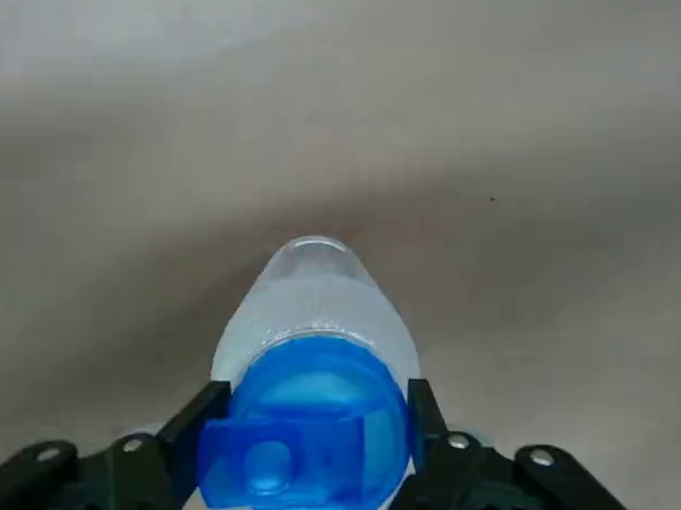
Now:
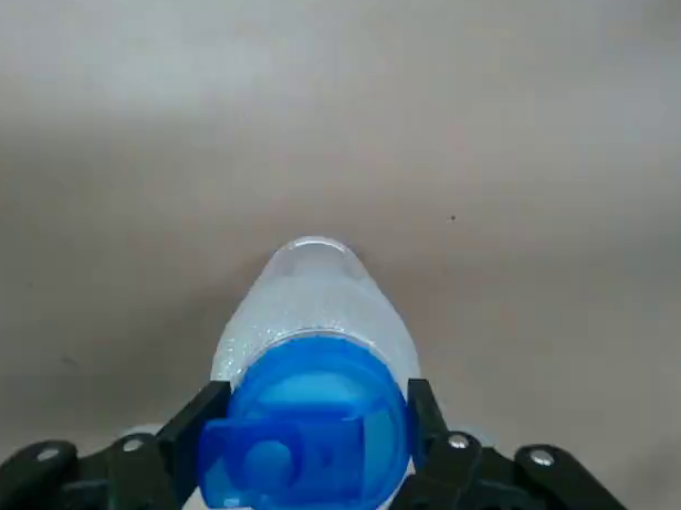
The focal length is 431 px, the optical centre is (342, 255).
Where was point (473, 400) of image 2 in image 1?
[529, 368]
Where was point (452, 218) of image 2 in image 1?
[492, 200]
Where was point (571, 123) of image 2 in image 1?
[605, 86]
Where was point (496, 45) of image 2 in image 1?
[521, 17]
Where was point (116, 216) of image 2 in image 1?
[163, 248]
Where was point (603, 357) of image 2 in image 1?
[652, 311]
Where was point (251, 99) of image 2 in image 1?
[276, 113]
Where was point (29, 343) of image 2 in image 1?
[104, 375]
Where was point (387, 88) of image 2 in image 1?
[412, 81]
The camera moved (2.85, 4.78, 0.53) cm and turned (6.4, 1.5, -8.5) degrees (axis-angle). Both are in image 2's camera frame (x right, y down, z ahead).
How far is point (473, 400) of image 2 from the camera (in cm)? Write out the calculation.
Match in image 1: (529, 368)
Lens distortion: small
Corrected for the turn = (529, 368) rotated by (-6.4, -1.5, 8.5) degrees = (500, 446)
Shift in y = 446 − 400 = 46 px
Pixels from centre = 446 − 255 = 191 px
Depth = (focal length × move down − pixels from centre × move ahead) ÷ shift = (431 × 4.78 − 191 × 0.53) ÷ 46 = (2060.18 − 101.23) ÷ 46 = 1958.95 ÷ 46 = 42.6 cm
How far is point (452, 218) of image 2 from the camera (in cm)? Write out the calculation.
Match in image 1: (492, 200)
Lens distortion: small
Corrected for the turn = (492, 200) rotated by (-6.4, -1.5, 8.5) degrees = (482, 270)
Shift in y = 270 − 218 = 52 px
Pixels from centre = 270 − 255 = 15 px
Depth = (focal length × move down − pixels from centre × move ahead) ÷ shift = (431 × 4.78 − 15 × 0.53) ÷ 52 = (2060.18 − 7.95) ÷ 52 = 2052.23 ÷ 52 = 39.5 cm
